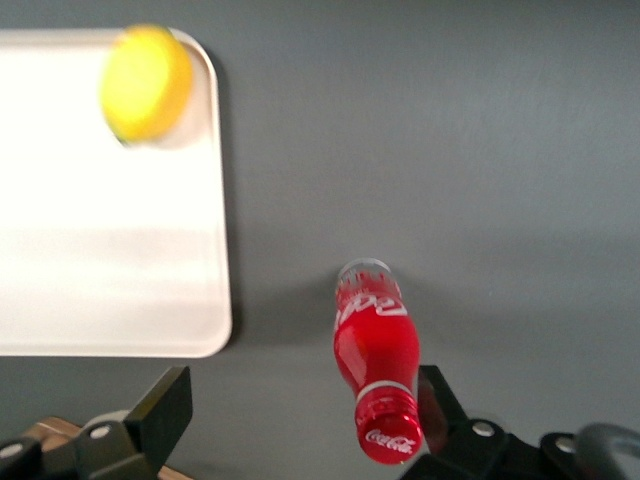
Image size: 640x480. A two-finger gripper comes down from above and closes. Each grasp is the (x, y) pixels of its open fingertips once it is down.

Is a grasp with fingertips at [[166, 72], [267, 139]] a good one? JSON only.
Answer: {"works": false, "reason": "finger_hits_object"}

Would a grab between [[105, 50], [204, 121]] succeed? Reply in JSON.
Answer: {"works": true}

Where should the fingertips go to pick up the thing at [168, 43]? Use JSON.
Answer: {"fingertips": [[98, 61], [206, 123]]}

